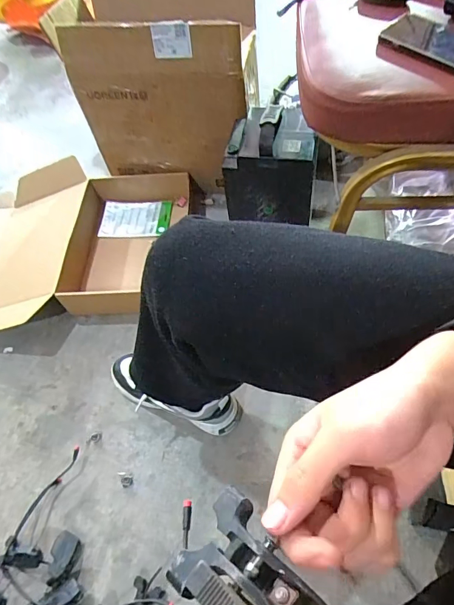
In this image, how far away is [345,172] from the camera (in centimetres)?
116.2

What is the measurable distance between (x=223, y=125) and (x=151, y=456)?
28.75 inches

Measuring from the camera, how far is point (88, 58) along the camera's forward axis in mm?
836

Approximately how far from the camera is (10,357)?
36.43 inches

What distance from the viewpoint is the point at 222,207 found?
114.8 cm

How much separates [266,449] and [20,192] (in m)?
0.924

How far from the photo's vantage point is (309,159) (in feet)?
2.553

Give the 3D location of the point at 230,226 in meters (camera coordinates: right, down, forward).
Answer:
(0.004, -0.061, 0.336)

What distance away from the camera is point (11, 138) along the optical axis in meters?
1.401

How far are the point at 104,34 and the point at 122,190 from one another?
15.55 inches

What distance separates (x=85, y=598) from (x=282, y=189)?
32.16 inches

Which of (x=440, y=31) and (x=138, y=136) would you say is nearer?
(x=440, y=31)

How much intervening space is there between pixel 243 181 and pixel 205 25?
0.275 meters

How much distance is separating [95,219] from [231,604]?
1048 millimetres

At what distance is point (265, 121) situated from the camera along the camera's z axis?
0.770m

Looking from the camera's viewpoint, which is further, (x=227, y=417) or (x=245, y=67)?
(x=245, y=67)

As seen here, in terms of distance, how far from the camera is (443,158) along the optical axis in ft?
1.821

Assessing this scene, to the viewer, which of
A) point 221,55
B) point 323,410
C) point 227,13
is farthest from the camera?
point 227,13

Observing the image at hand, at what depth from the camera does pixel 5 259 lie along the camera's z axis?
42.46 inches

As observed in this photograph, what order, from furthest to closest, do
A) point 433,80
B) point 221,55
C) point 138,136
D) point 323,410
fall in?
point 138,136 → point 221,55 → point 433,80 → point 323,410

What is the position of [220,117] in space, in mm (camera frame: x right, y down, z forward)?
(-13, -414, 941)

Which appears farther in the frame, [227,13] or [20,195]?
[20,195]

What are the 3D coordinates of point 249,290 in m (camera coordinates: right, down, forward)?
(0.019, -0.009, 0.329)
